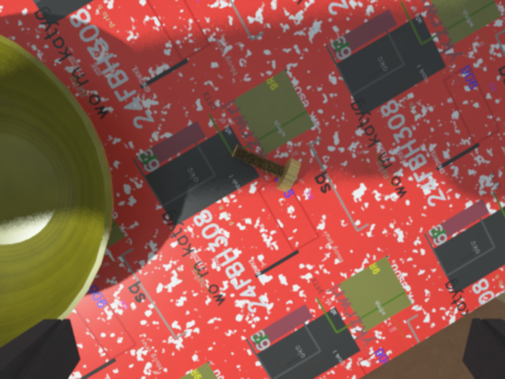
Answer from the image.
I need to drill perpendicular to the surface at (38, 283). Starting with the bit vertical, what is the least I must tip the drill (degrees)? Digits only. 44
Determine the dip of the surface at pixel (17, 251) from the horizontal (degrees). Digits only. 11
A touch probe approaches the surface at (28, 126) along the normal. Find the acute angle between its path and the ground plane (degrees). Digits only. 79
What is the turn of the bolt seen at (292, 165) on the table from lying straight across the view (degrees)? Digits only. 24
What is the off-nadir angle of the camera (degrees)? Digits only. 7
